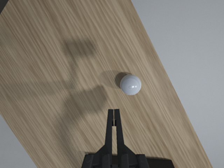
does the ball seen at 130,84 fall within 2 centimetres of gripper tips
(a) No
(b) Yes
(a) No
